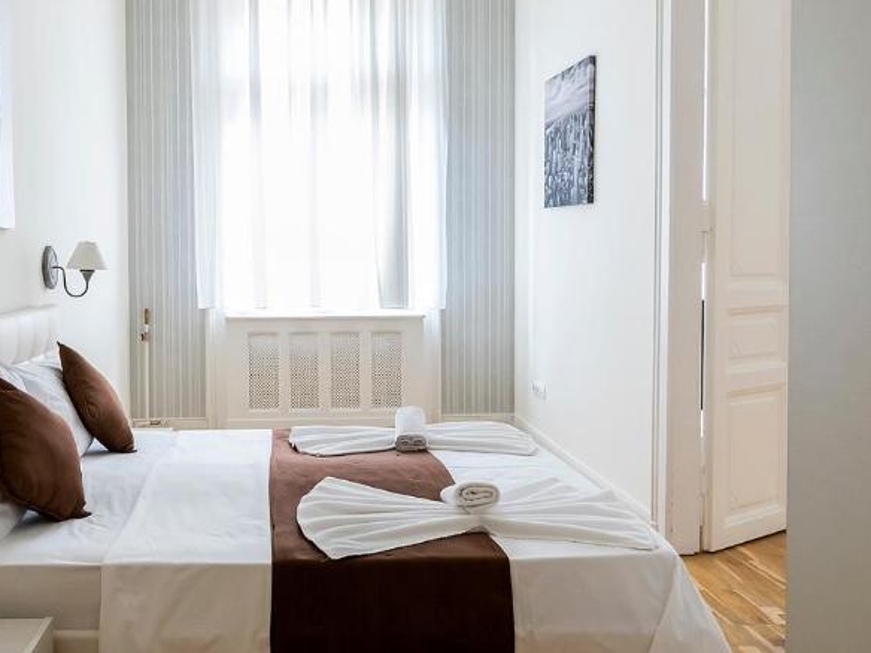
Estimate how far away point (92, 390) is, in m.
3.20
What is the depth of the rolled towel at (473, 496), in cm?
237.1
